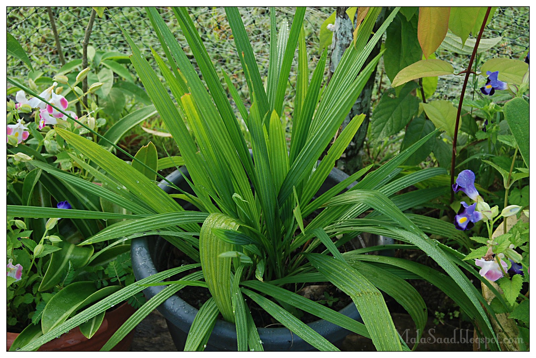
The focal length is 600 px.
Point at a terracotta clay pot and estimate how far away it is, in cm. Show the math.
Location: (96, 340)
Opposite edges: (8, 349), (132, 330)
Size in pixels = √((132 − 8)² + (349 − 330)²) = 125 px
True size ≈ 15.7 cm
Distance from the camera = focal length × true size / size in pixels = 600 × 15.7 / 125 = 75.4 cm
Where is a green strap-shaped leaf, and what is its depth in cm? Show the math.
Location: (104, 305)
Opposite edges: (20, 349), (197, 264)
Size in pixels = √((197 − 20)² + (349 − 264)²) = 196 px
True size ≈ 20.7 cm
Distance from the camera = focal length × true size / size in pixels = 600 × 20.7 / 196 = 63.4 cm
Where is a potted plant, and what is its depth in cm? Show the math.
Location: (270, 198)
Opposite edges: (124, 33), (492, 333)
Size in pixels = √((492 − 124)² + (333 − 33)²) = 475 px
True size ≈ 51.3 cm
Distance from the camera = focal length × true size / size in pixels = 600 × 51.3 / 475 = 64.8 cm
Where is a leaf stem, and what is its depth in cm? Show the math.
Location: (461, 101)
Opposite edges: (450, 200), (489, 6)
Size in pixels = √((489 − 450)² + (200 − 6)²) = 198 px
True size ≈ 25.6 cm
Distance from the camera = focal length × true size / size in pixels = 600 × 25.6 / 198 = 77.6 cm
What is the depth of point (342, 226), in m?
0.716
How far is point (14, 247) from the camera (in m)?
0.742
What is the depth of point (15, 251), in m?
0.756
